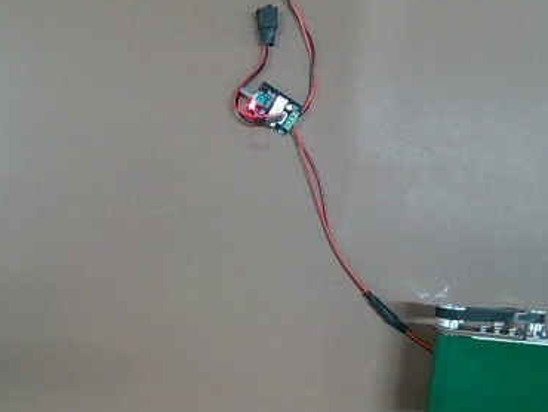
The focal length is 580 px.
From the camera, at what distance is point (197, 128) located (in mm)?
598

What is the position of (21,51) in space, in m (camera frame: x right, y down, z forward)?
(-0.258, -0.158, 0.576)

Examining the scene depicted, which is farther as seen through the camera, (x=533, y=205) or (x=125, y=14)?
(x=533, y=205)

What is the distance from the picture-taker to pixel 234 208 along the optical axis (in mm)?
603

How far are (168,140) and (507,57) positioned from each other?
1.186 feet

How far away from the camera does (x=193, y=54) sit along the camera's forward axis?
59.7 centimetres

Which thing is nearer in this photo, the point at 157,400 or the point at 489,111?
the point at 157,400

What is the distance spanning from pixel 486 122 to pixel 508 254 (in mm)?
141

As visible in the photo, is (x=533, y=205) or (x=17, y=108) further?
(x=533, y=205)

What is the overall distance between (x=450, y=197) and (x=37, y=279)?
44.4 cm

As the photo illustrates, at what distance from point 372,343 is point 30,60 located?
0.464 metres

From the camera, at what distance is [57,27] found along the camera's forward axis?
1.904ft

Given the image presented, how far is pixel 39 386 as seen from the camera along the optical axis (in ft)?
1.893

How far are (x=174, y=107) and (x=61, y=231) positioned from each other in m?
0.174

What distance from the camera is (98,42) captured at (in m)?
0.586

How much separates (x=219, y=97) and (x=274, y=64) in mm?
65

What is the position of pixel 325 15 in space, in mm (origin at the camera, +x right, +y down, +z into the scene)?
(50, -193, 613)

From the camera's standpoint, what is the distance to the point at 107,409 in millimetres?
586

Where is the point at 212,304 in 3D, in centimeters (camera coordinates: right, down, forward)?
(-6.6, 10.5, 60.0)

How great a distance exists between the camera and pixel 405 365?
0.624 m

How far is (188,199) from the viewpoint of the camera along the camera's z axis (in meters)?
0.597
